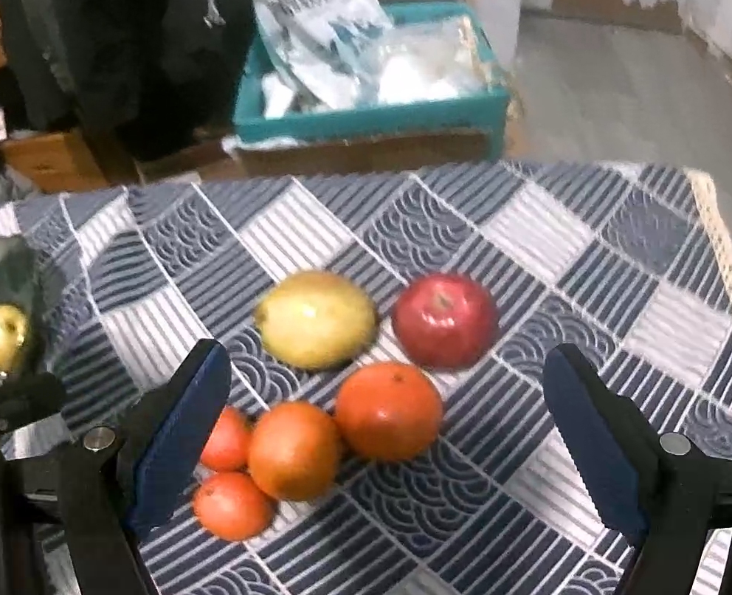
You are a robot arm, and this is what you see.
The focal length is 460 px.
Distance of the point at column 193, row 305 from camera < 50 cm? yes
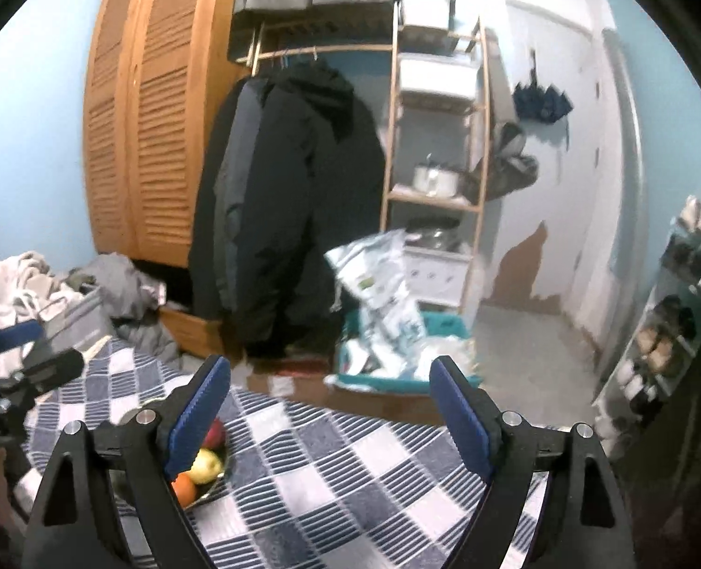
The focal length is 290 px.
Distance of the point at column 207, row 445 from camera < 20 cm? no
